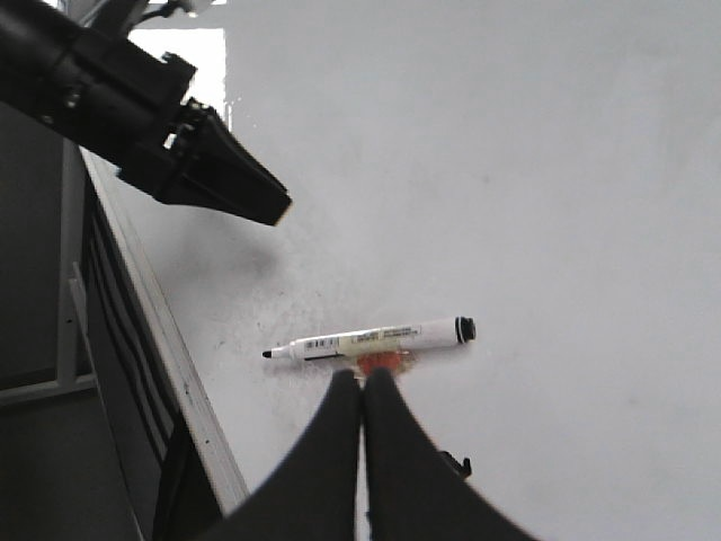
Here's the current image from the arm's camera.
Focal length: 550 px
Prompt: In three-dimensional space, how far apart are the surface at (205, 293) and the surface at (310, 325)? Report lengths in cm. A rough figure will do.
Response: That's roughly 11 centimeters.

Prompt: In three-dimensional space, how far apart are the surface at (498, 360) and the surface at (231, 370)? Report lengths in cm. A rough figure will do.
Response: That's roughly 19 centimeters.

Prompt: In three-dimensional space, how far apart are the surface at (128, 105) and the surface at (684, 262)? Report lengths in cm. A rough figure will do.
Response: That's roughly 30 centimeters.

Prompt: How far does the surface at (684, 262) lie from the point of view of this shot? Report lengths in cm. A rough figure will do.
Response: 29 centimeters.

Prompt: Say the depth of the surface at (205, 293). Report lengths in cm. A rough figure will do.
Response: About 44 centimeters from the camera.

